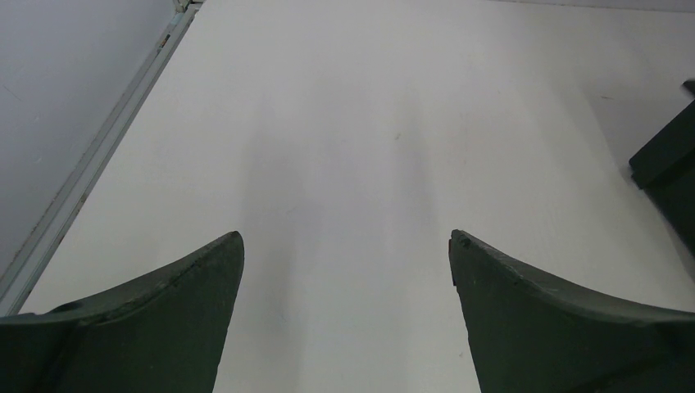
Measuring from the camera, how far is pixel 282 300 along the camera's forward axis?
22.9cm

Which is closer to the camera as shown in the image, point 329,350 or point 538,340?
point 538,340

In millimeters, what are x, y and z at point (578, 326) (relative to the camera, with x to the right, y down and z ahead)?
(44, 25, 67)

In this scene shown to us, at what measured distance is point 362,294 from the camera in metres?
0.233

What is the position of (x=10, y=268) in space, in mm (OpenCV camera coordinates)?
(-248, 51, 256)

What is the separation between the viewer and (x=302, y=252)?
0.814 ft

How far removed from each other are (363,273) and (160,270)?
0.517 ft

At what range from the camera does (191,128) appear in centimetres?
31.2

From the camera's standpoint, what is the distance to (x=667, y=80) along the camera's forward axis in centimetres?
36.3

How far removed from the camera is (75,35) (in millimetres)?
322

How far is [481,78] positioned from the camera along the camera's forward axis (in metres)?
0.359

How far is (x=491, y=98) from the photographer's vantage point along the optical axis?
34.2 cm

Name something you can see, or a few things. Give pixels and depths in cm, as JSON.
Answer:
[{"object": "bin", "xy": [667, 156], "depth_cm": 25.2}]

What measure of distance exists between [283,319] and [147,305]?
15.5cm

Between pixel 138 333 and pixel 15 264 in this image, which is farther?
pixel 15 264

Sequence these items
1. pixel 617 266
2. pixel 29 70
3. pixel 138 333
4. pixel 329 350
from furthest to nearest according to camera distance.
pixel 29 70
pixel 617 266
pixel 329 350
pixel 138 333

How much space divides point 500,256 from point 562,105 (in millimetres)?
299

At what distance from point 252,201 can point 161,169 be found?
0.278 ft
